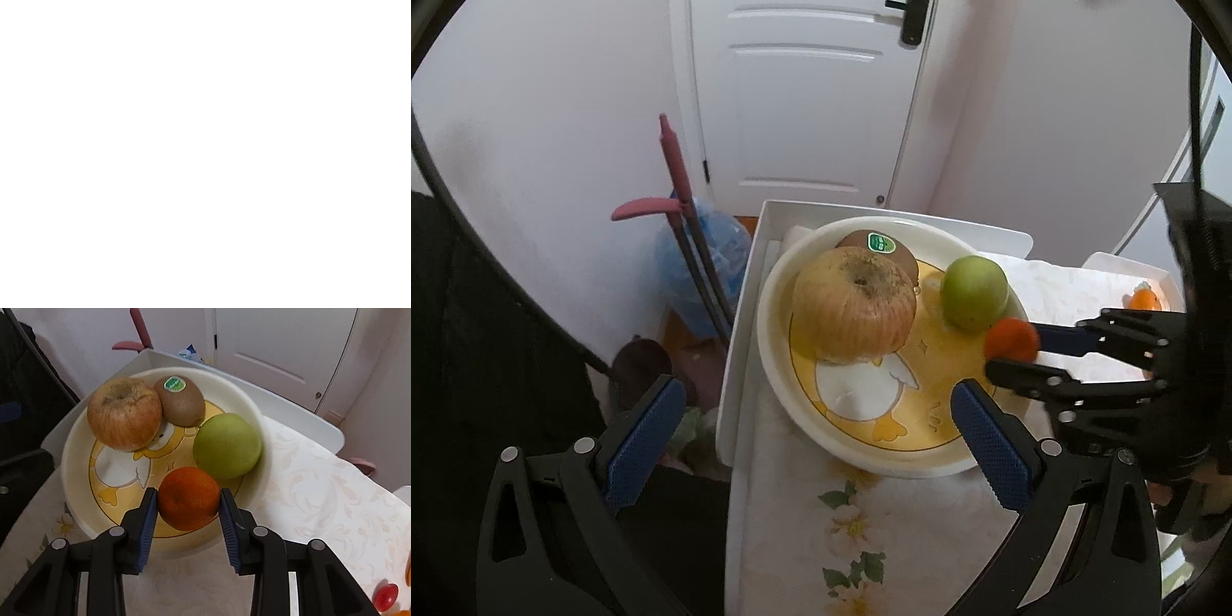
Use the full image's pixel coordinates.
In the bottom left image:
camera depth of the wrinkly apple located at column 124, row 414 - 15 centimeters
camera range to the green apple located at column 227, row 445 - 14 centimeters
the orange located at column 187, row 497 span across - 4 centimeters
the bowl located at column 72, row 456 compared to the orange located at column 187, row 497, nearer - The orange
